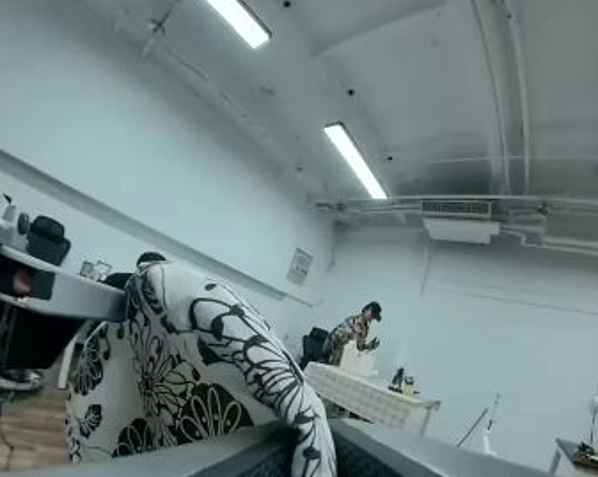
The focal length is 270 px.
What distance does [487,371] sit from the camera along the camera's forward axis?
257.8 cm

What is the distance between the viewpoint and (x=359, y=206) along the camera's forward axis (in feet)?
14.101

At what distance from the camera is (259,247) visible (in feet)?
12.443

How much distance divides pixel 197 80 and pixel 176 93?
0.276 meters

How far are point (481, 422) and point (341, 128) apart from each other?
369.3 cm

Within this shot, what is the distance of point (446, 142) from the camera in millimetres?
2855

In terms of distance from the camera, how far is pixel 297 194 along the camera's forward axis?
4.263 meters

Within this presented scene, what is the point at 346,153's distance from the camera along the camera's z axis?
274.8cm

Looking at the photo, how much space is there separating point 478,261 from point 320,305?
106.81 inches

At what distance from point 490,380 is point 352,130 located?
3.551 metres

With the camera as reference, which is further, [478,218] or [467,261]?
[467,261]

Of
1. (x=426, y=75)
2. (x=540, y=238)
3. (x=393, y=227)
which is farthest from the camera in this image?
(x=393, y=227)

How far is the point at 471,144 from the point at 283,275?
314.2 cm

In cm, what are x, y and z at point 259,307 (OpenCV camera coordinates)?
(-59.6, 102.8, 388.6)

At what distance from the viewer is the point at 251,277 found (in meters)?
3.701

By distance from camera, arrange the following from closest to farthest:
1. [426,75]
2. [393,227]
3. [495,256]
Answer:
1. [426,75]
2. [495,256]
3. [393,227]

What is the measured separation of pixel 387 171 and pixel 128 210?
325.6 cm

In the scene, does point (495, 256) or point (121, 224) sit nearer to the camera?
point (121, 224)

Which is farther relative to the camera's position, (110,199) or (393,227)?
(393,227)

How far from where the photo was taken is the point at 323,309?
456.8cm

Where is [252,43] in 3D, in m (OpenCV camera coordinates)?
(-0.385, -1.582, 1.965)

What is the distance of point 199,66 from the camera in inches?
104.43

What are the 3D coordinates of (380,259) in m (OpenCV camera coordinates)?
(1.369, 0.341, 4.334)
